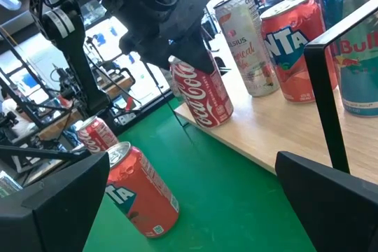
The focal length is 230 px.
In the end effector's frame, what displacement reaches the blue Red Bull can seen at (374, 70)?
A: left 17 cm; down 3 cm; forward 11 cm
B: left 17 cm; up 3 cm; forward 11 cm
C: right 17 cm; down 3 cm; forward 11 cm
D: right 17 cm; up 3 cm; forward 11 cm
D
